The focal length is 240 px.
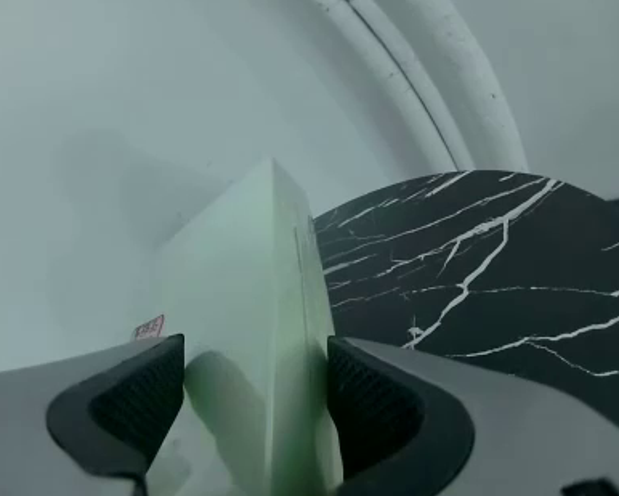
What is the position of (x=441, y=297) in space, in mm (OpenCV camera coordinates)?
(123, 46, 220)

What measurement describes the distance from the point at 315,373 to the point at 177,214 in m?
0.591

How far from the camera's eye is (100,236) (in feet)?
1.509

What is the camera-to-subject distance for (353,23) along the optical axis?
444mm

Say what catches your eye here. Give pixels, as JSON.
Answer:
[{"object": "table", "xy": [523, 267]}]

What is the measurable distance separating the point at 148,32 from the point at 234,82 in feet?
1.057

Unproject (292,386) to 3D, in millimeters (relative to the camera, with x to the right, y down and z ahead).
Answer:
(-4, 49, 81)

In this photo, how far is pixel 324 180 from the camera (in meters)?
0.767

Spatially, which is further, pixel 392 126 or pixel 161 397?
pixel 392 126

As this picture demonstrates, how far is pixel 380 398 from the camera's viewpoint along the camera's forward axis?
2.60 inches

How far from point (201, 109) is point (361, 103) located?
582 mm

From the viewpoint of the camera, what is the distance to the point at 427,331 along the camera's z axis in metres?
0.203

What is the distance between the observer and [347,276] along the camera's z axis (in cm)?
33.6

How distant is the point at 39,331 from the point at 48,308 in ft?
0.252

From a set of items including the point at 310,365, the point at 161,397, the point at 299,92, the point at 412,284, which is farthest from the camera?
the point at 299,92

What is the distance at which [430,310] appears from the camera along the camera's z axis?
218 millimetres

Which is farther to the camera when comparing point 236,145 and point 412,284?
point 236,145

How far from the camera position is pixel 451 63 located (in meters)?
0.402
